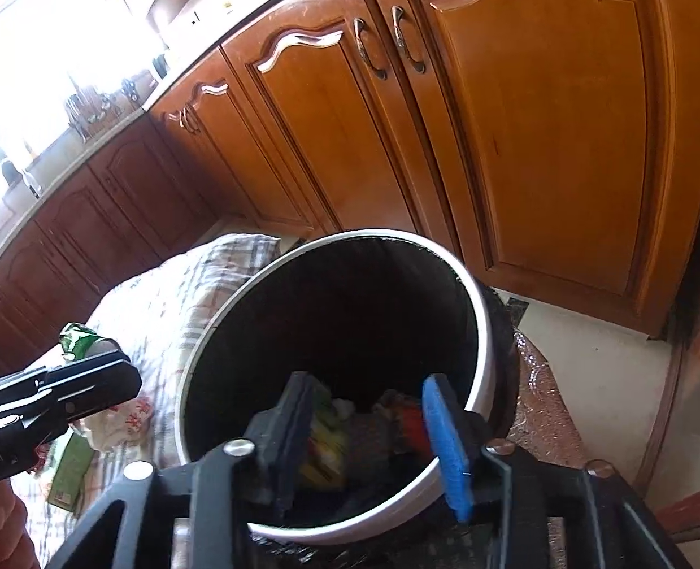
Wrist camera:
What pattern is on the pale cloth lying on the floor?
A checked pattern
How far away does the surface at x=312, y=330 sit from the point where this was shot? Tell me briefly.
The depth of the surface at x=312, y=330 is 29.0 centimetres.
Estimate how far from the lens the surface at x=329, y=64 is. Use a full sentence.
The estimated depth of the surface at x=329, y=64 from the camera is 53.4 centimetres.
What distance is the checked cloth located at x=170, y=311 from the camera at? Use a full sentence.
The estimated depth of the checked cloth located at x=170, y=311 from the camera is 32.0 centimetres.
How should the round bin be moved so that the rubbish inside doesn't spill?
Hold it firmly by the rim and keep it upright.
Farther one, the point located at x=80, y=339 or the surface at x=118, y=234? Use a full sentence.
Between the point located at x=80, y=339 and the surface at x=118, y=234, the greater distance from the camera belongs to the surface at x=118, y=234.
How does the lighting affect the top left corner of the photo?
Bright light there leaves the corner overexposed and washed out.
